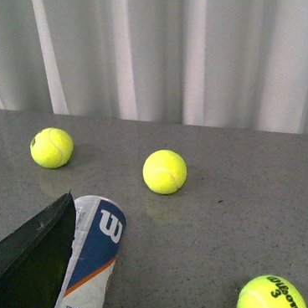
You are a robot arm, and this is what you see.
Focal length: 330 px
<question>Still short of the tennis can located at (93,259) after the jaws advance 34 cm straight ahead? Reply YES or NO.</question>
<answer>NO</answer>
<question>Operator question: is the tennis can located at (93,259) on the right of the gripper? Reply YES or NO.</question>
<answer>NO</answer>
